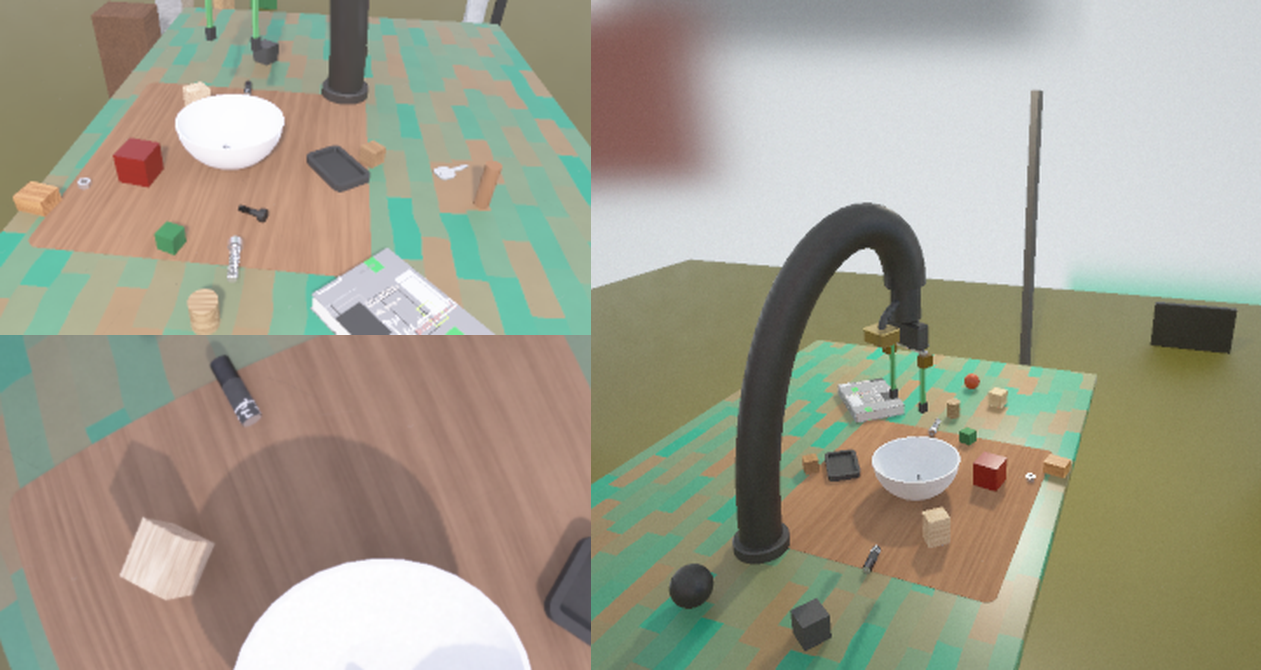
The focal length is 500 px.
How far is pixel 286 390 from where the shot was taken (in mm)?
328

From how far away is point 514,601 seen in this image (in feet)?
0.957

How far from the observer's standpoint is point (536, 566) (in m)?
0.292

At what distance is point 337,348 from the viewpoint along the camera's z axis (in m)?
0.327

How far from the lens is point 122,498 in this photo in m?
0.336
